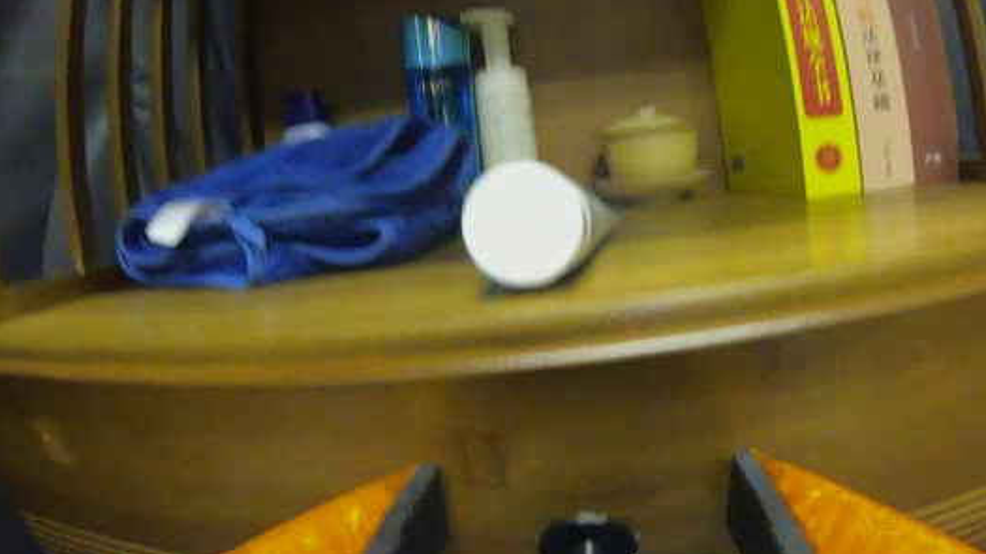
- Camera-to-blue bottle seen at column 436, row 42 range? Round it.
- about 0.45 m
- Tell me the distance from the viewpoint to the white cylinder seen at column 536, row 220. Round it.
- about 0.19 m
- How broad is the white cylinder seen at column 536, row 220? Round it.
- about 0.04 m
